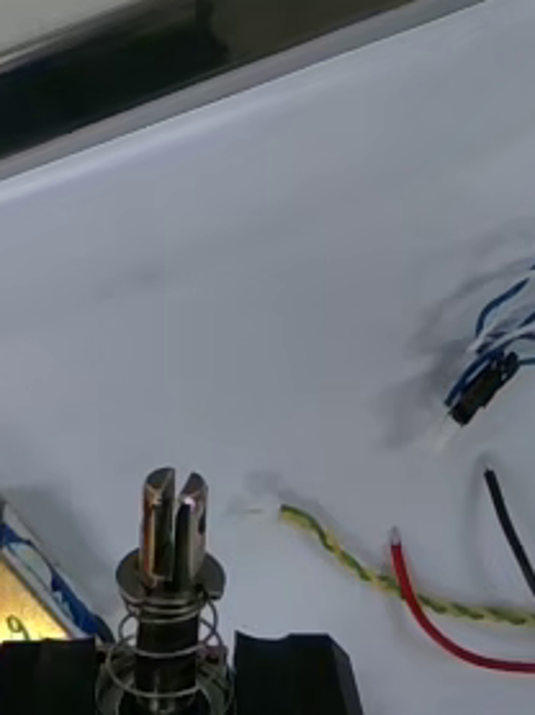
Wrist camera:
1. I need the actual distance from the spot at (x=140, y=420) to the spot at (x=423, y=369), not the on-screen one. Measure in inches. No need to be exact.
Approximately 2 inches.
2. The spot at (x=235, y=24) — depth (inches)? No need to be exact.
Maybe 5 inches.
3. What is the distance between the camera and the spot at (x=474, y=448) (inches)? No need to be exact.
Somewhere near 8 inches.
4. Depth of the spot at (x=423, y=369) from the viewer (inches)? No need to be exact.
It's about 7 inches away.
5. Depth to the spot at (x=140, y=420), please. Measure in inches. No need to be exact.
7 inches or so.
